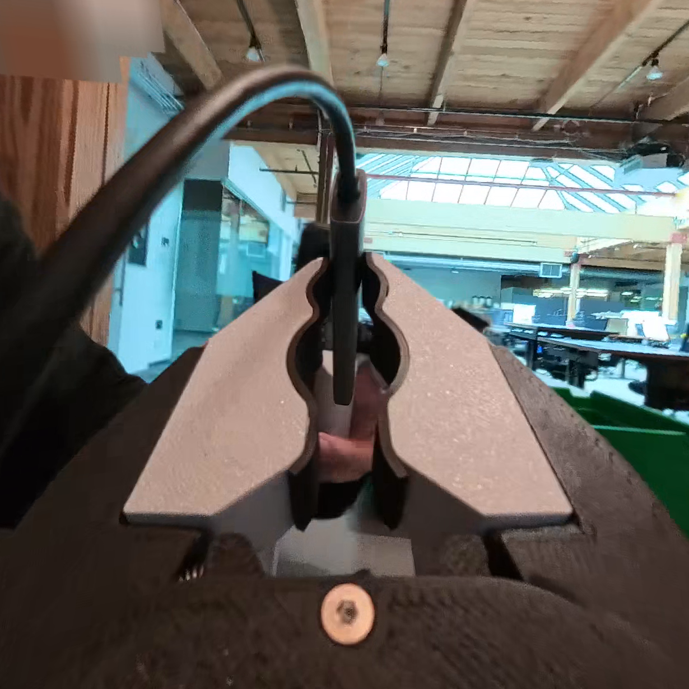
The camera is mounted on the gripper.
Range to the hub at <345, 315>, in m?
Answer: 0.144 m
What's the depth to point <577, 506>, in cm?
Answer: 6.7 cm
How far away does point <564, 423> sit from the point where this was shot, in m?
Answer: 0.079 m
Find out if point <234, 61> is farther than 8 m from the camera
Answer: no
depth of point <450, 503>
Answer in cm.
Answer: 6.8 cm
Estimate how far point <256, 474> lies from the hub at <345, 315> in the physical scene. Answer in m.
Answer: 0.080 m
